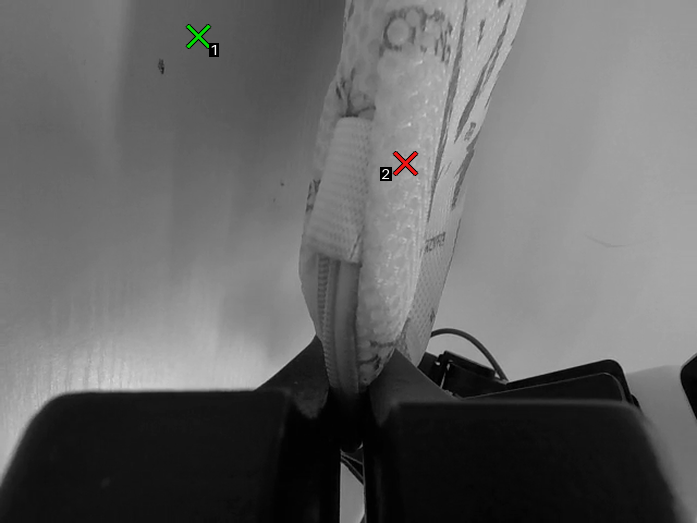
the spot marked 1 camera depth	12.9cm
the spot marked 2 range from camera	7.4cm
